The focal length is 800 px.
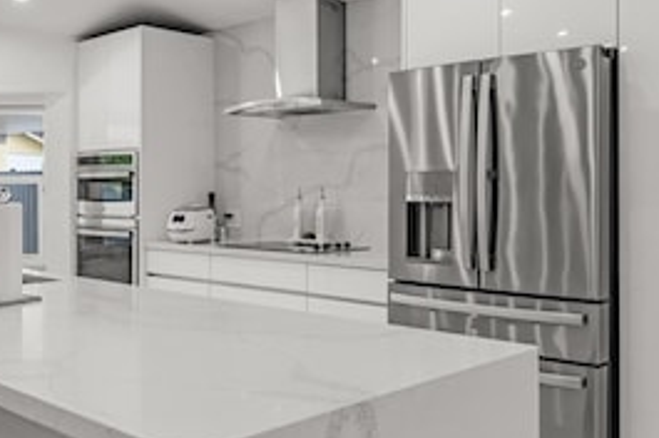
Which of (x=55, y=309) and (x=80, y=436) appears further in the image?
(x=55, y=309)

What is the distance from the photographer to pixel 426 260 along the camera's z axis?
335 centimetres

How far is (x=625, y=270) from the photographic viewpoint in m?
3.03

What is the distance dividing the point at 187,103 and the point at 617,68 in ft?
9.60

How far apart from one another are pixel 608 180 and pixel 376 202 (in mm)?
1804

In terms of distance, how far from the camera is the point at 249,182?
522 cm

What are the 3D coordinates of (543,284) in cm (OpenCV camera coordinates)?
(76, 23, 303)

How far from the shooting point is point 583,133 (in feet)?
9.57

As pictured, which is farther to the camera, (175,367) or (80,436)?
(175,367)

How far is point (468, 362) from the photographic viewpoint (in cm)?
151

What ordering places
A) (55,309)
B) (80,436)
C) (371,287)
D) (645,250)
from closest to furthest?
(80,436)
(55,309)
(645,250)
(371,287)

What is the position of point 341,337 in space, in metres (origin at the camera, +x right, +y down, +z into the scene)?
(0.02, 0.25, 1.72)

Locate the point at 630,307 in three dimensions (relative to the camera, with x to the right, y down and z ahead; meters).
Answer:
(1.06, 0.31, 3.02)

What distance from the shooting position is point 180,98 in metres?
5.11

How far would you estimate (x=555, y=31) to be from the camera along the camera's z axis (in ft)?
10.3

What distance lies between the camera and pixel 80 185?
522cm

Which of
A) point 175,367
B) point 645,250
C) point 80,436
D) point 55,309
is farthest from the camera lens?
point 645,250

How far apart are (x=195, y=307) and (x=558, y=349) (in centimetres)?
150

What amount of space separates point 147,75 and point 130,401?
4017 millimetres

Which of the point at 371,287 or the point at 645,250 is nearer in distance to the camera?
the point at 645,250

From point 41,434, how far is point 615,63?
2.39 m

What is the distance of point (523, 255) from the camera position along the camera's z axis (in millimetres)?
3068

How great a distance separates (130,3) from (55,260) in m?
1.82
